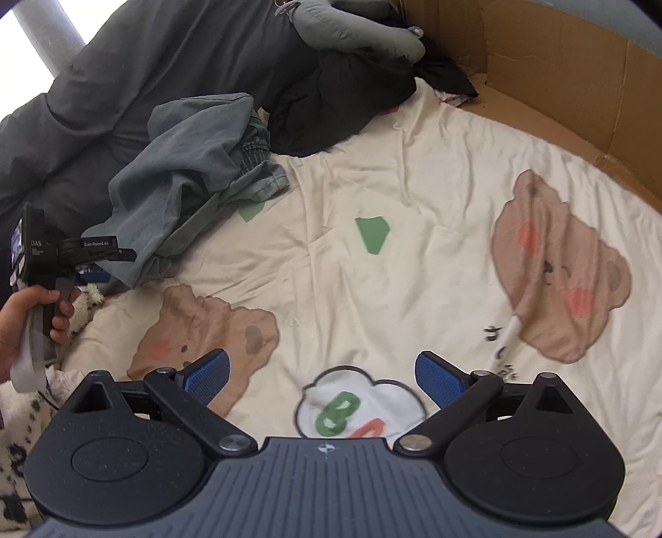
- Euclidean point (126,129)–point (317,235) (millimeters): 471
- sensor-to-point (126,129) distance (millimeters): 457
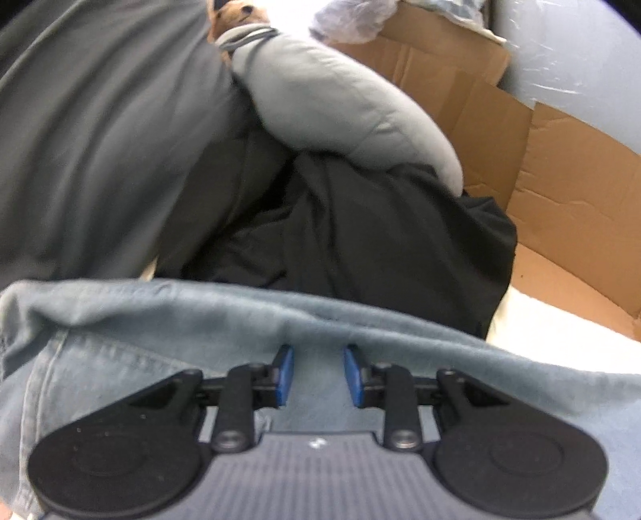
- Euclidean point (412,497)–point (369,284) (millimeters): 135
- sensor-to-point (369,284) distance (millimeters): 171
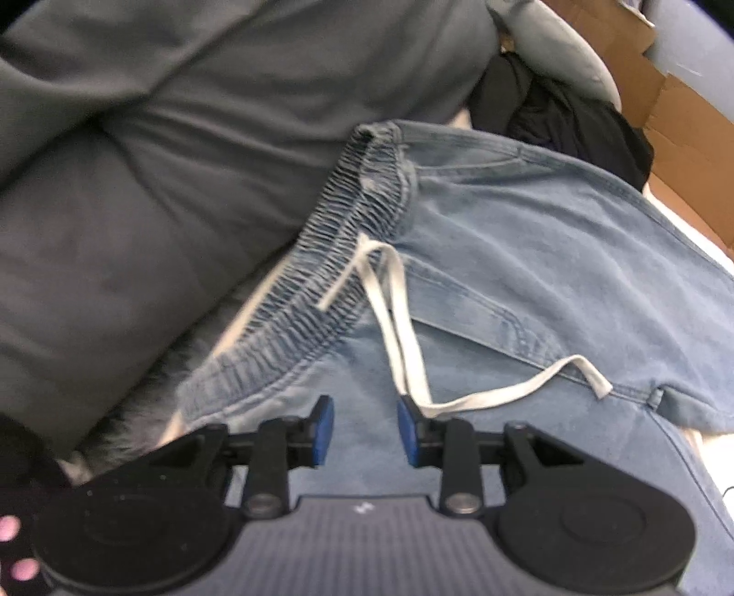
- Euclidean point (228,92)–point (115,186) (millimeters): 98
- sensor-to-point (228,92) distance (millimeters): 179
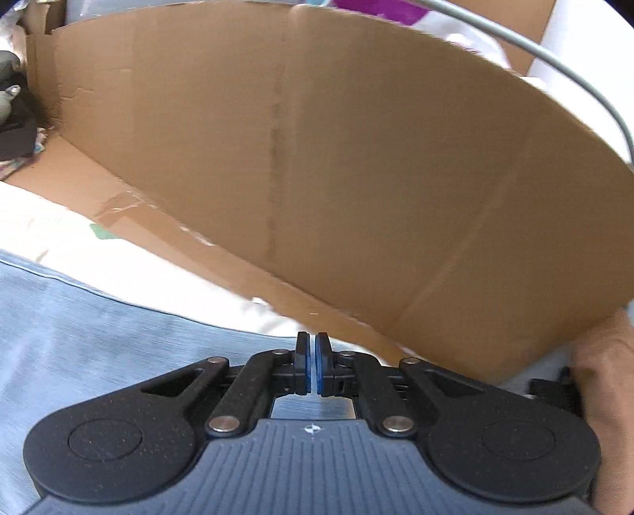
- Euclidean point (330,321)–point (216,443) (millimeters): 196
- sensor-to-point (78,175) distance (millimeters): 294
